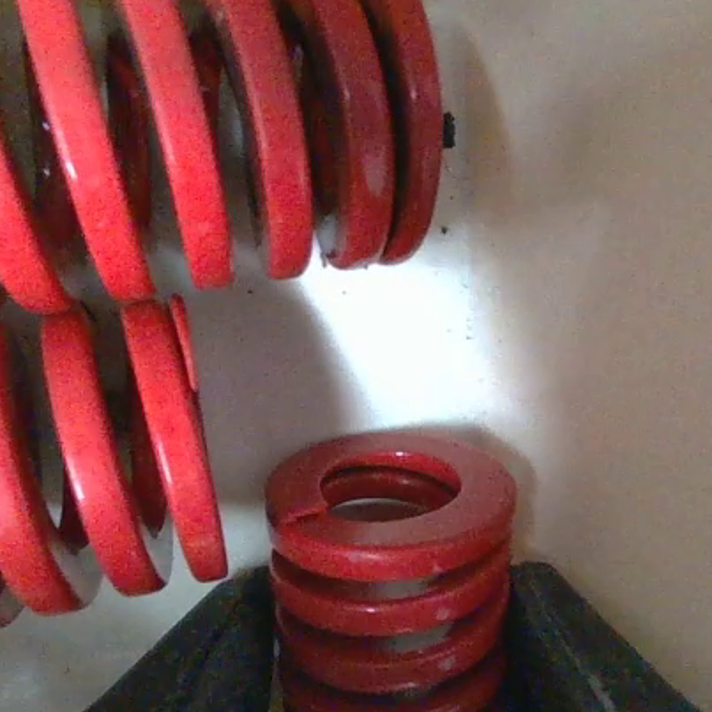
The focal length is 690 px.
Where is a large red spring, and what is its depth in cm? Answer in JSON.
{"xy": [357, 613], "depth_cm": 7.3}
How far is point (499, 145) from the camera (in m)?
0.084
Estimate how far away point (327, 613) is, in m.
0.075
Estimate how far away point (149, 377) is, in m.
0.064
